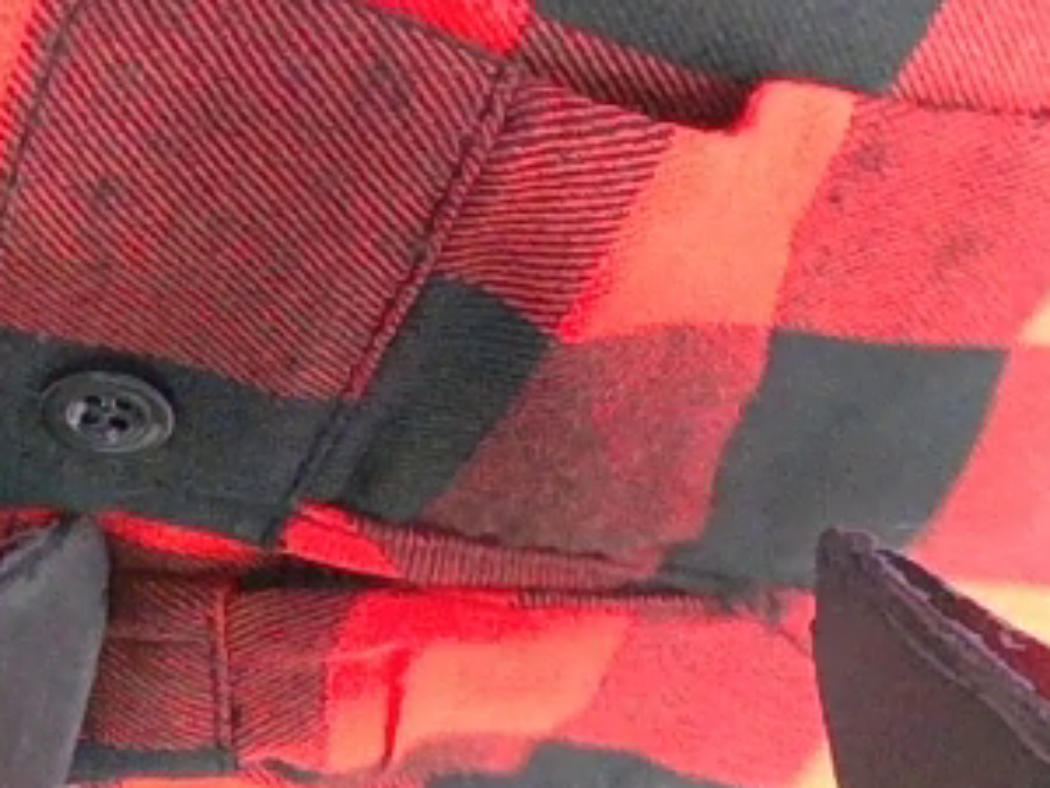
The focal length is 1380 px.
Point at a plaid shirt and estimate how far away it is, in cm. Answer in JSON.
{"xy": [666, 61], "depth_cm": 13.3}
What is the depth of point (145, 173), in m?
0.12
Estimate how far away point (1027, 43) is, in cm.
14.6
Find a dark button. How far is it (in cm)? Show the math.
Pixel: (99, 411)
Opposite edges: (47, 413), (173, 413)
Span in pixels = 173 - 47 = 126 px
Physical span ≈ 1.2 cm
Distance from the camera = focal length · physical span / span in pixels = 1380 · 1.2 / 126 = 13.1 cm
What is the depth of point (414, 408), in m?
0.15
